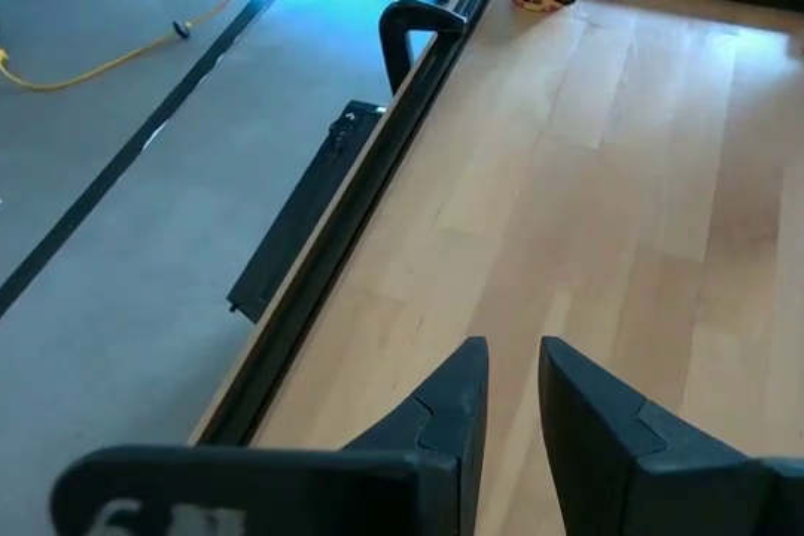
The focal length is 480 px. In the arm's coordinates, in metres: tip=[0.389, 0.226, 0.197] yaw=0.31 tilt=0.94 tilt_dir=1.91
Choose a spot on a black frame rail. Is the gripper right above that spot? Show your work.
Black frame rail: at (261, 364)
Where the gripper would land: (496, 498)
Offset right in the picture ≈ -0.147 m
Offset up in the picture ≈ 0.075 m
Picture right, in the arm's axes = (cos(yaw), sin(yaw)) = (cos(0.31), sin(0.31)) = (0.952, 0.305)
Picture up, in the arm's axes = (-sin(yaw), cos(yaw)) = (-0.305, 0.952)
Move = offset right * picture right + offset up * picture up = -0.147 * (0.952, 0.305) + 0.075 * (-0.305, 0.952) = (-0.163, 0.027) m
New position = tip + move = (0.389, 0.226) + (-0.163, 0.027) = (0.226, 0.253) m
Length of the move = sqrt((-0.163)^2 + 0.027^2) = 0.165 m
Lined up (within 0.02 m)? 0.165 >= 0.02, so no
